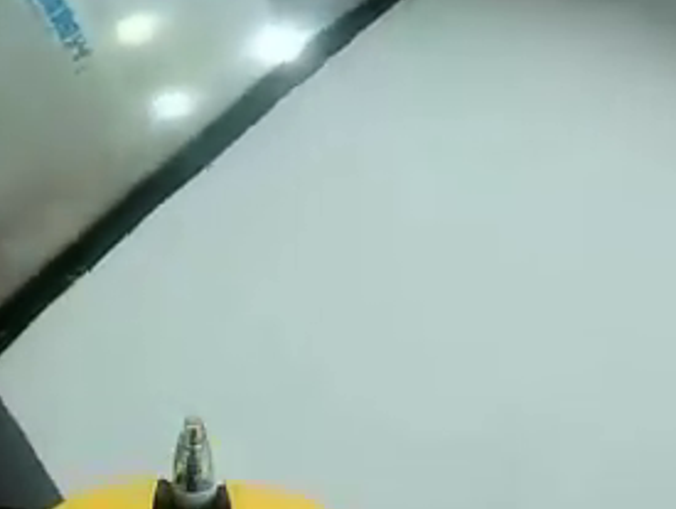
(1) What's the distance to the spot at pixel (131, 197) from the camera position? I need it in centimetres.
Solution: 98.0
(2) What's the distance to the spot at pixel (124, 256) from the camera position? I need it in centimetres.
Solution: 92.9
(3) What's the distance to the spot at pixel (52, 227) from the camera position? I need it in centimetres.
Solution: 86.9
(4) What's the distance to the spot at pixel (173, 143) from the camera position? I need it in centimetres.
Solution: 102.1
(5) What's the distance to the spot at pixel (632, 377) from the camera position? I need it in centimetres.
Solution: 61.3
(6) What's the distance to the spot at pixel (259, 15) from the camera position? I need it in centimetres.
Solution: 107.3
